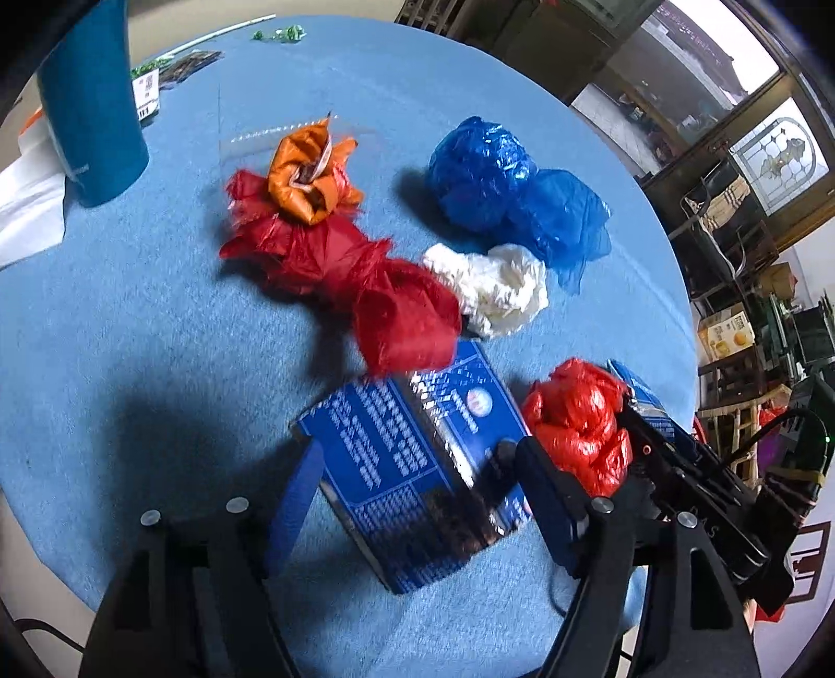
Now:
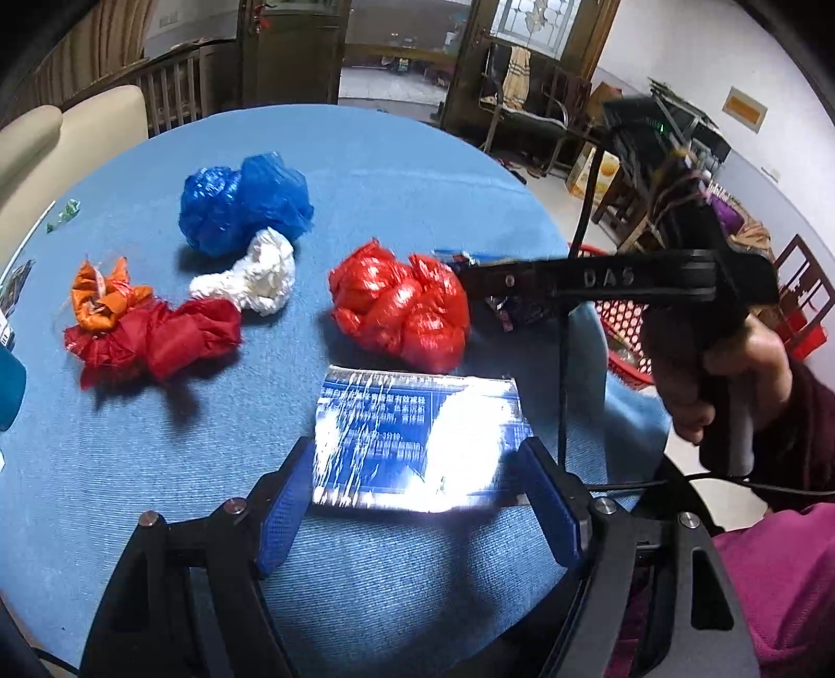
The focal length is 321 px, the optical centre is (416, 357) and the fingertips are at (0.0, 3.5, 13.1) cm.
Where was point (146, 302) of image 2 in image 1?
[350, 209]
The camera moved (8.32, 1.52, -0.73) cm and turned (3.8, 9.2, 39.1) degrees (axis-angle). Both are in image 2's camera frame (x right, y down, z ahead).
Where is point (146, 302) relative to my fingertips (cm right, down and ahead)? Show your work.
In image 1: (350, 209)
Lens distortion: too large to triangulate
Depth by eye ~ 14.8 cm
Right of the camera ~ -17.2 cm
Down from the camera ~ -3.6 cm
From the fingertips = (right, down, depth) - fingertips = (-17.2, -3.6, 14.8) - (0.0, 3.5, 13.1) = (-17.2, -7.1, 1.7) cm
Would closing now pinch that exact spot? no
